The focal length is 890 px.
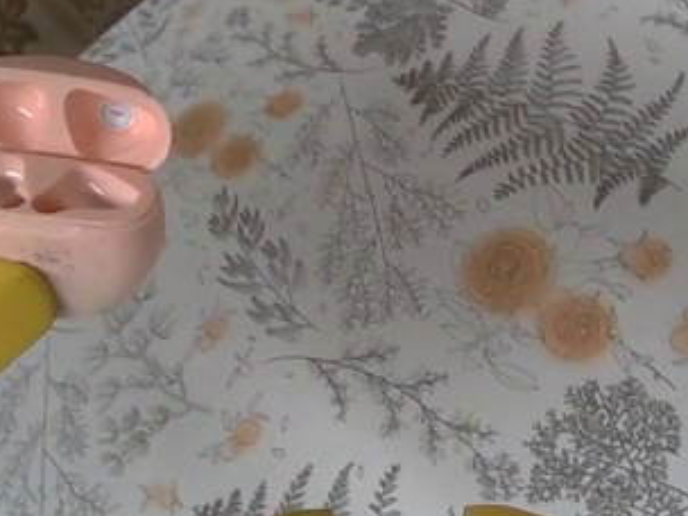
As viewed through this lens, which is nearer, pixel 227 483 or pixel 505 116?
pixel 227 483

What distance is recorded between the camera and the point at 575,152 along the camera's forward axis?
386mm

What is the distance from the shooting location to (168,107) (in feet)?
1.723

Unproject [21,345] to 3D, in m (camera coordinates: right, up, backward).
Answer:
(-0.065, -0.017, -0.182)

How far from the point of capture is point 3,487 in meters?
0.424

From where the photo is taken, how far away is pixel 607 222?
0.361 metres

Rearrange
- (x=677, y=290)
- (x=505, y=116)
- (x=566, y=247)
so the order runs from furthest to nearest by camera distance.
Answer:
1. (x=505, y=116)
2. (x=566, y=247)
3. (x=677, y=290)

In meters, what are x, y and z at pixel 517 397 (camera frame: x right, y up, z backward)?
(0.066, -0.053, -0.339)

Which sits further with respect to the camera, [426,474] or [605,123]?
[605,123]

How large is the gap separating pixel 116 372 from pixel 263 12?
9.33 inches

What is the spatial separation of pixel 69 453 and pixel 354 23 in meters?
0.270

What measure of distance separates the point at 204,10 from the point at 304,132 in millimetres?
150

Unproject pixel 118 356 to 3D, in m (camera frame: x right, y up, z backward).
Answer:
(-0.109, -0.047, -0.437)

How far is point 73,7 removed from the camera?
26.09 inches

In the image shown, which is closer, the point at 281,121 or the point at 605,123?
the point at 605,123

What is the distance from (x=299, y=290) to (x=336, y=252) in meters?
0.024

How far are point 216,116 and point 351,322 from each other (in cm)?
17.4

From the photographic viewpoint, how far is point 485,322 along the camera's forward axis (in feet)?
1.186

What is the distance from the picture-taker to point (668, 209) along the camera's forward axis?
353 mm

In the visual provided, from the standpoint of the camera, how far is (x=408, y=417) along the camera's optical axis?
1.161ft

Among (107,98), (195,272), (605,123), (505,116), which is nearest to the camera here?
(107,98)

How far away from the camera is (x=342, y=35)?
0.493 metres

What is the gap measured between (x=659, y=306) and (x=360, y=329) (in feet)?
0.410
